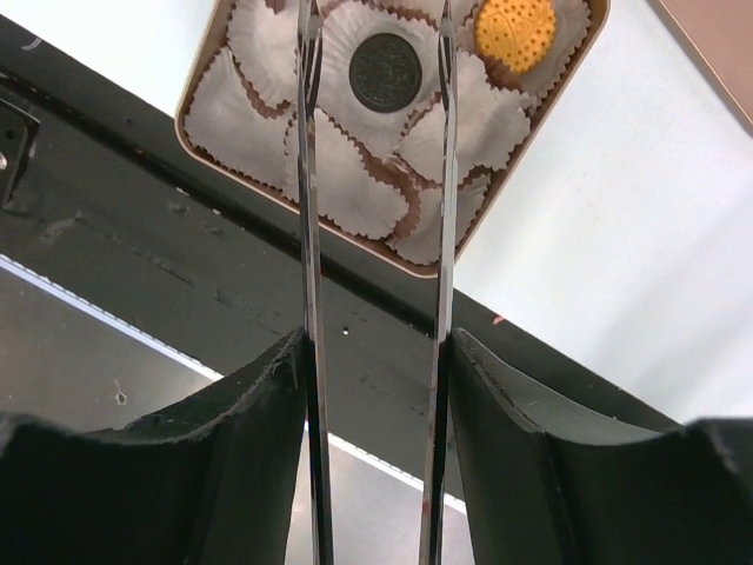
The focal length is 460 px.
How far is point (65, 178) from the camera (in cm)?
32.7
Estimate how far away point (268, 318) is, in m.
0.355
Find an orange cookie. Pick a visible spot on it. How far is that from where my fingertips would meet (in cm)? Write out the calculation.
Where the fingertips would meet: pixel (378, 337), depth ≈ 14.9 cm
Orange cookie: pixel (515, 30), depth ≈ 26.8 cm
Forward = object depth - fingertip depth = 26.8 - 14.9 = 11.9 cm
Right of the fingertips ≈ 8.0 cm
Down from the fingertips ≈ -16.7 cm
Distance = √(forward² + right² + down²) = √(11.9² + 8.0² + (-16.7)²) = 22.0 cm
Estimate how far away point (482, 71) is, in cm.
26.4
